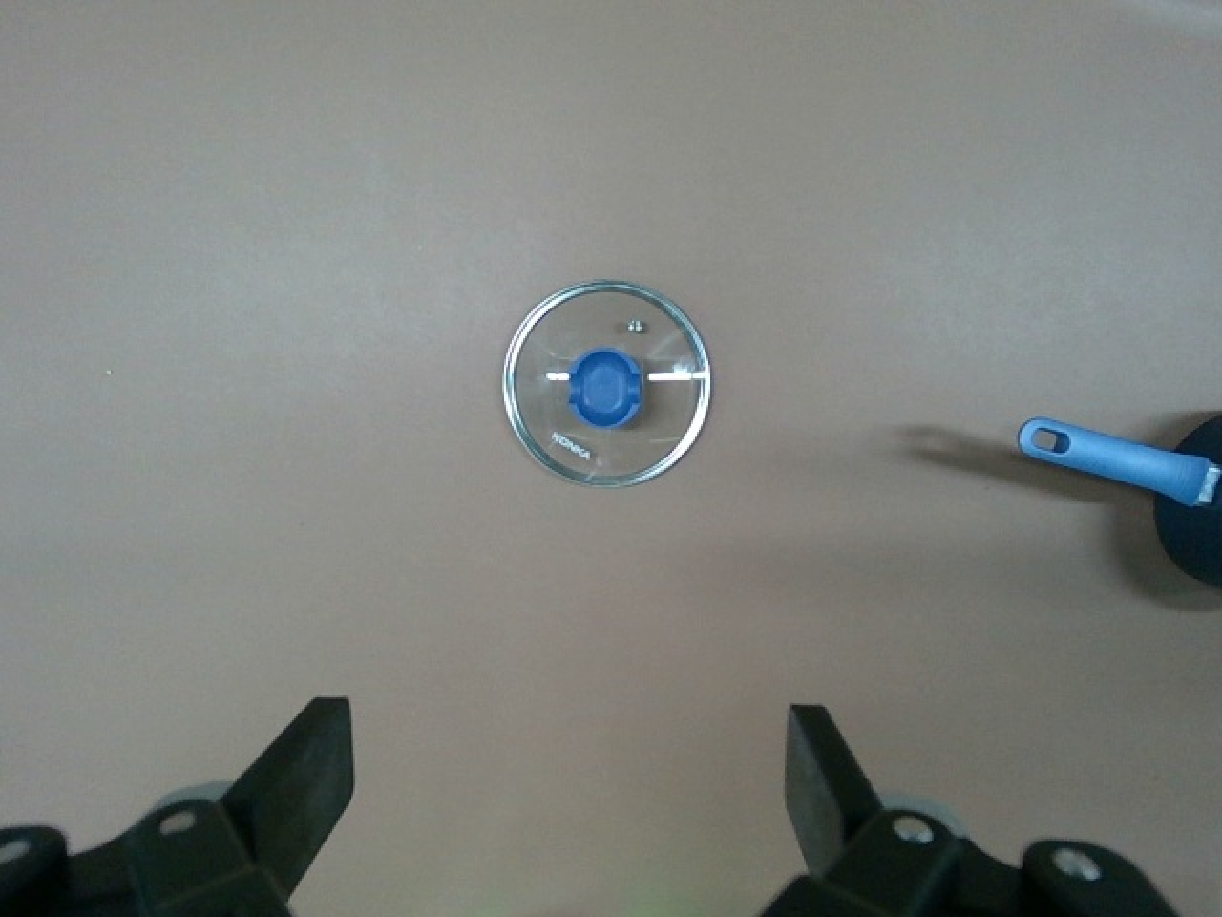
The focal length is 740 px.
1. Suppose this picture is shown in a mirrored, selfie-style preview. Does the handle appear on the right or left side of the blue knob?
left
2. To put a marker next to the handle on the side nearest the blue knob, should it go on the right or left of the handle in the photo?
left
